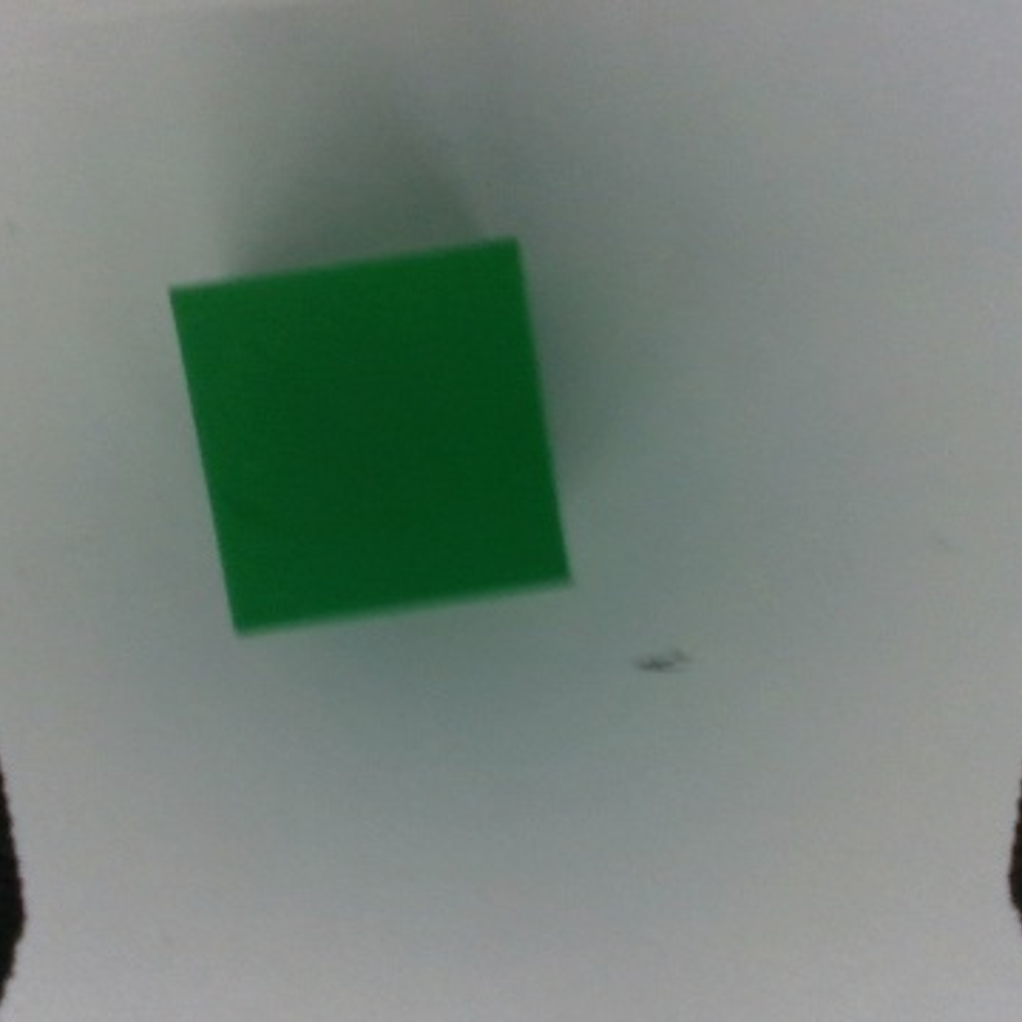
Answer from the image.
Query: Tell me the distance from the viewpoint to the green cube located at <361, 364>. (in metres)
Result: 0.175 metres
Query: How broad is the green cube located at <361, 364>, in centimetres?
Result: 4.7 centimetres
